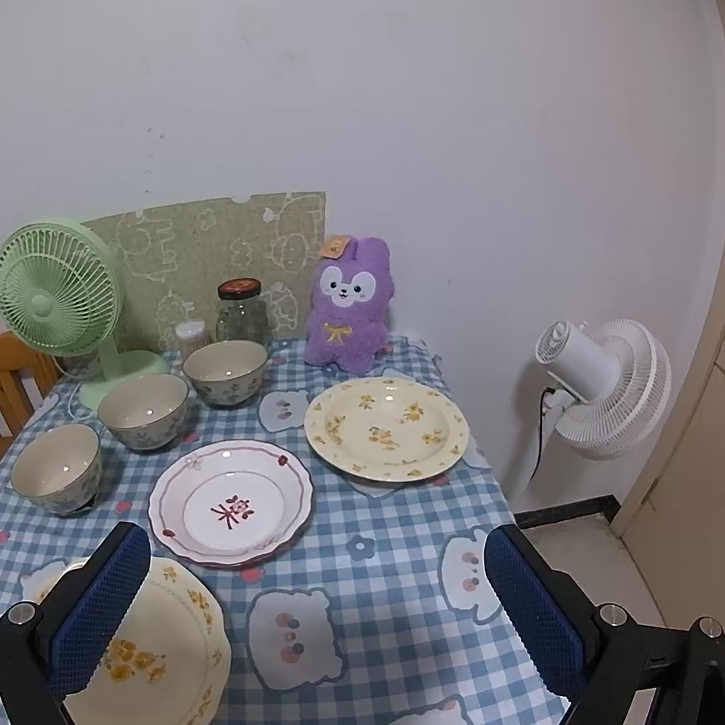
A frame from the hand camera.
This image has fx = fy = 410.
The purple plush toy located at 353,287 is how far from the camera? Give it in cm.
The purple plush toy located at 353,287 sits about 61.6 cm away.
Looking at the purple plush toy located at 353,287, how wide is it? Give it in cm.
About 12.3 cm across.
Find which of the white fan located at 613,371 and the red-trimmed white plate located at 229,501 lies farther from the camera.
The white fan, by depth.
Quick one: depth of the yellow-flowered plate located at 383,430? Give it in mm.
Roughly 535 mm.
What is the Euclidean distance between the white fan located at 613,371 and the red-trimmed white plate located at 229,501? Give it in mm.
Straight line: 688 mm.
